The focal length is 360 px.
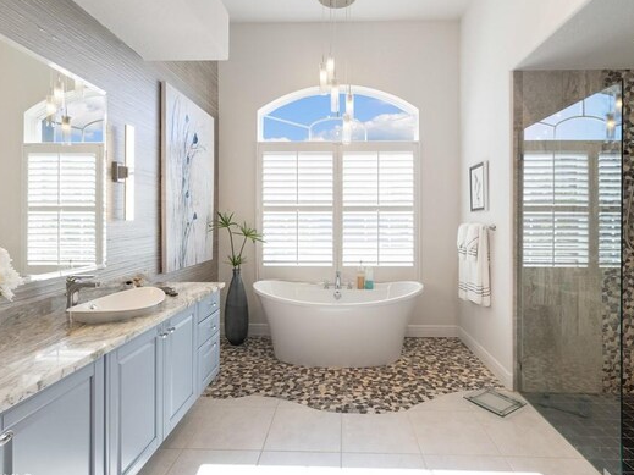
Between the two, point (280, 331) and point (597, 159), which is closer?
point (597, 159)

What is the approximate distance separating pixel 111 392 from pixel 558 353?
259 centimetres

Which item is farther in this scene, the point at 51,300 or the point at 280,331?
the point at 280,331

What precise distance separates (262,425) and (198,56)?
2.68 m

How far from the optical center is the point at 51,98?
1.96 metres

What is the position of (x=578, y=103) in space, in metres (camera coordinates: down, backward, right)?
(-0.81, -2.06, 1.58)

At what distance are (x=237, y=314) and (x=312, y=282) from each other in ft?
2.85

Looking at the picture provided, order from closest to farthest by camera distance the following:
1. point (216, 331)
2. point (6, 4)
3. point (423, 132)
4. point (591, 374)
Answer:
1. point (6, 4)
2. point (591, 374)
3. point (216, 331)
4. point (423, 132)

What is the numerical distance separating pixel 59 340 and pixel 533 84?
336 cm

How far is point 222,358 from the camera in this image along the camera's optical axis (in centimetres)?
352

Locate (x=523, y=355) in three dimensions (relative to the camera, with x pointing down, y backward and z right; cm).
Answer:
(91, -266, 158)

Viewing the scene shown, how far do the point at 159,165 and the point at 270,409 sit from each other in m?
2.10

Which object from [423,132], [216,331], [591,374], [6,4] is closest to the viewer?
[6,4]

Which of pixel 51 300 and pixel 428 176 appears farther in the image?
pixel 428 176

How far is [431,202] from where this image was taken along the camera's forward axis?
4.00m

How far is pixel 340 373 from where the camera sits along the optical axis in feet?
10.3

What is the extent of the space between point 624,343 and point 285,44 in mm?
4359

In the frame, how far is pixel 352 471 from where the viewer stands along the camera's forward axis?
6.28 ft

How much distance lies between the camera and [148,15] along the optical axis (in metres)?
2.20

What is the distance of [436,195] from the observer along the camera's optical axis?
13.1 feet

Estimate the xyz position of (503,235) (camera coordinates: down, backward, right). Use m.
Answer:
(-0.02, -2.83, 1.53)

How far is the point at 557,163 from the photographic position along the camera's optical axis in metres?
2.26

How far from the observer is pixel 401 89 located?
399 centimetres
